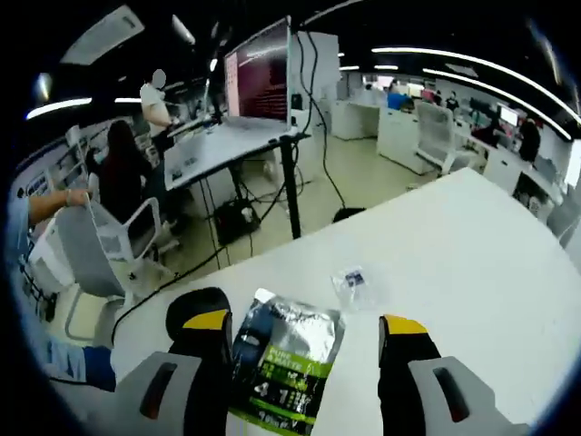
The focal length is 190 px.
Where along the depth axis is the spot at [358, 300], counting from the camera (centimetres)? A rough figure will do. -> 22 centimetres
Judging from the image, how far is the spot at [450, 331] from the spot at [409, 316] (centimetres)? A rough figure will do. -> 7 centimetres
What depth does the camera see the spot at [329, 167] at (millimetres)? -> 2131 millimetres
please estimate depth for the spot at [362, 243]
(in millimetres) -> 289 millimetres
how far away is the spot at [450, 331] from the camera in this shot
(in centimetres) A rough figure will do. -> 16 centimetres
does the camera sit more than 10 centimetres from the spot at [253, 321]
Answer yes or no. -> yes
